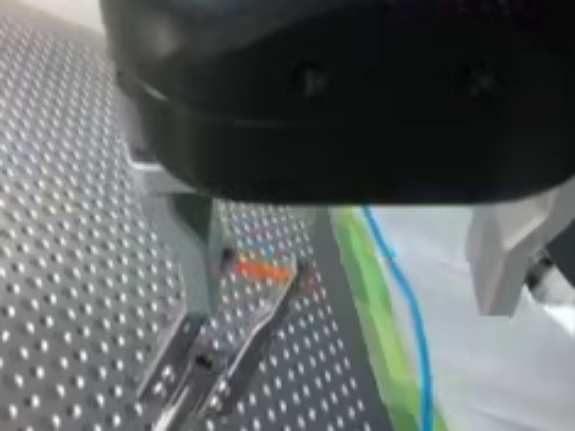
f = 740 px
Along the viewing direction, how far away is the spot at (128, 260)?
A: 24 cm
B: 48 cm
B

depth of the spot at (382, 329) relative to the spot at (8, 424), how much more
A: 47 cm
B: 6 cm
C: 12 cm
D: 24 cm
D

How far does the camera sit from the spot at (287, 299)?
A: 22 cm
B: 40 cm
A

Can you estimate how far the spot at (86, 390) is from the spot at (316, 373)?
A: 16 cm
B: 31 cm
A

What's the range from the camera to the spot at (86, 390)?
A: 67 cm
B: 37 cm
C: 215 cm
D: 120 cm
B

